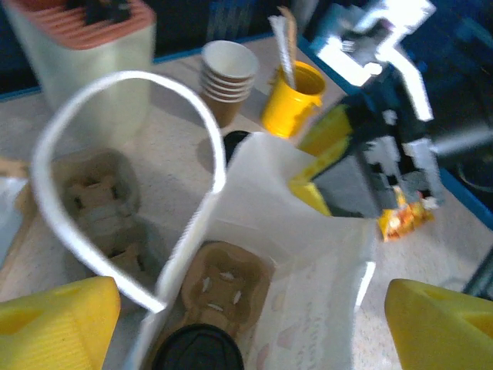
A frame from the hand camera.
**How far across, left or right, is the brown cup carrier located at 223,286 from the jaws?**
left by 3.8 centimeters

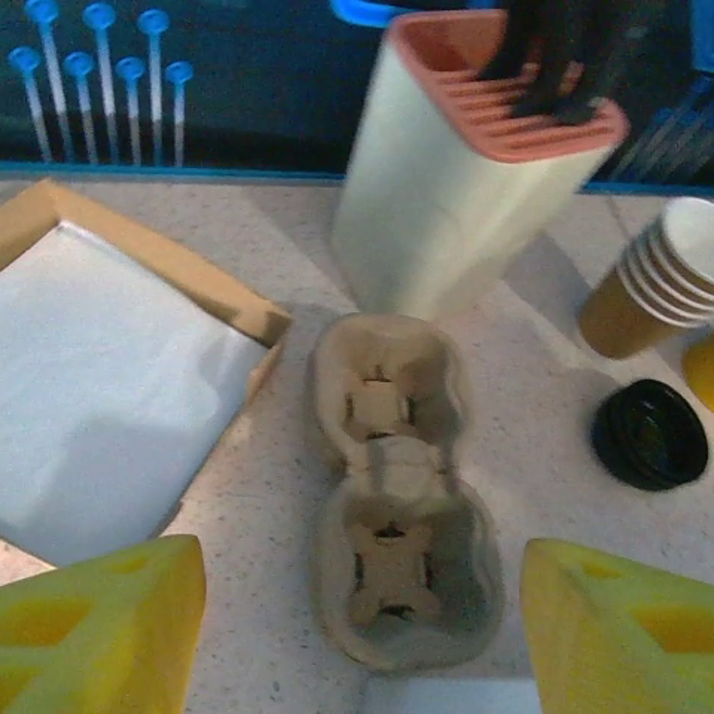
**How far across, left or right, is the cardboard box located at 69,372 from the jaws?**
left by 20.1 centimeters

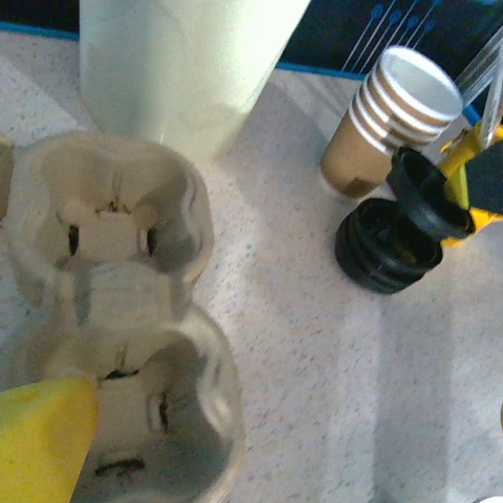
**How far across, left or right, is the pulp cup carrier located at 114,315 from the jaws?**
left by 9.0 centimeters

